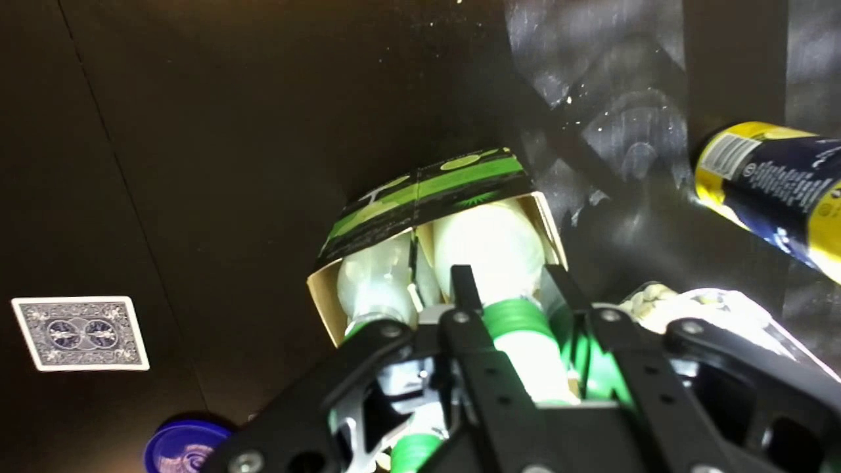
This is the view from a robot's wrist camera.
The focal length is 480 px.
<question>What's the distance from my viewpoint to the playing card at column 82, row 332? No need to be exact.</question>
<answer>roughly 37 centimeters</answer>
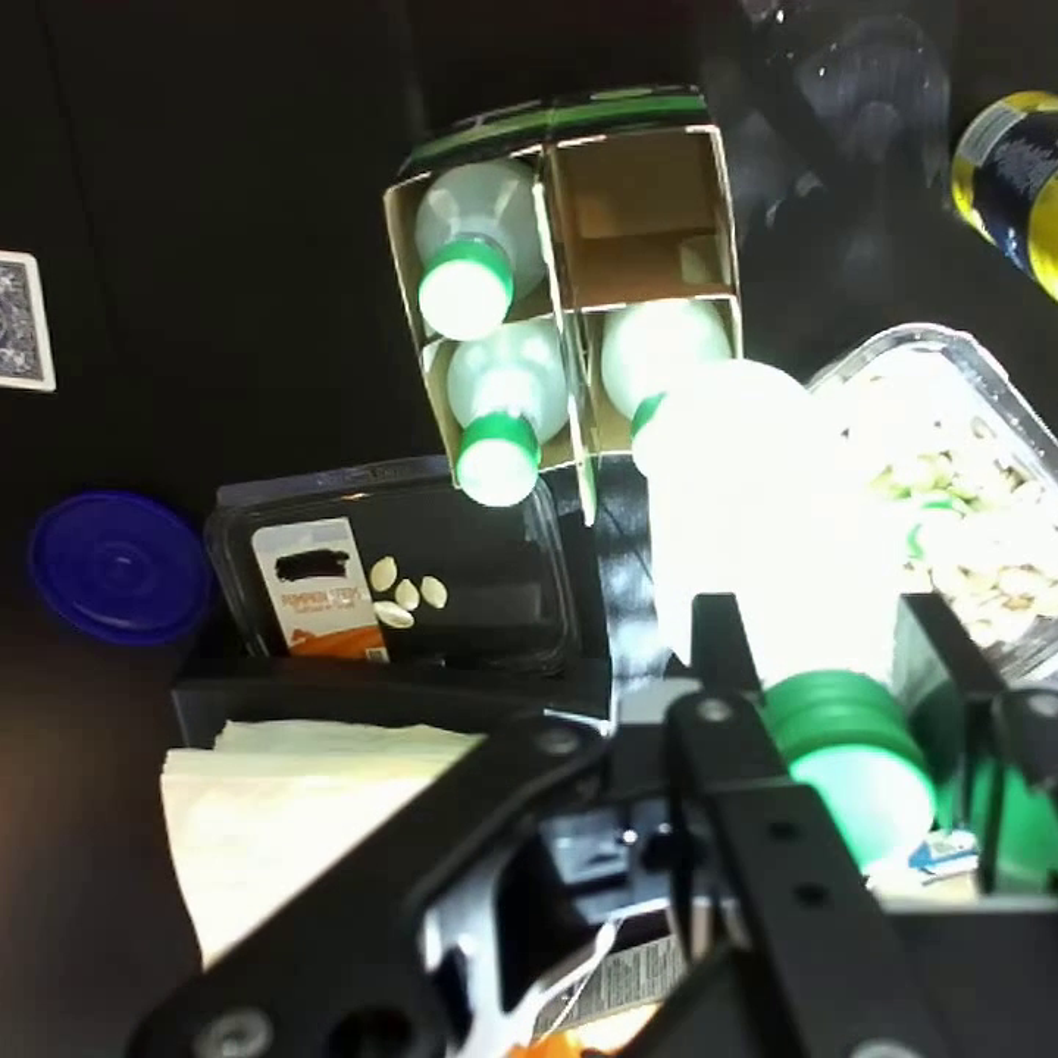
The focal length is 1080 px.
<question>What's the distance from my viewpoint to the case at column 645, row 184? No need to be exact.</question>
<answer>roughly 36 centimeters</answer>
